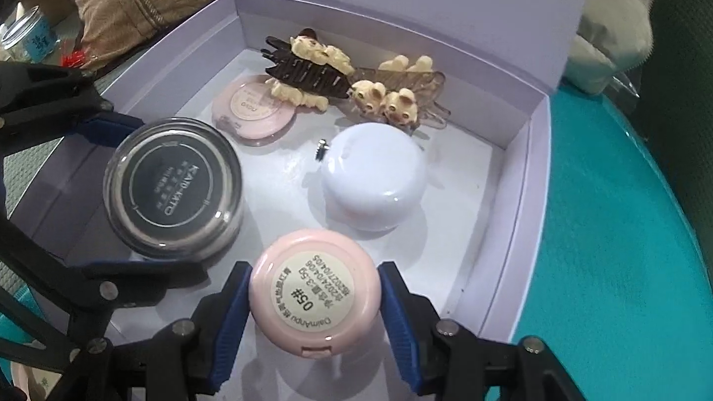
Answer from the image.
How much jaw opening does the white round case require? No need to be exact.
47 millimeters

Which of the small pink round compact at (314, 300) and the flat pink compact at (253, 111) is at the greater distance from the camera?
the flat pink compact

What's the distance between the open lilac box at (523, 168) and the black lid at (173, 190)? No need to be exact.
164 millimeters

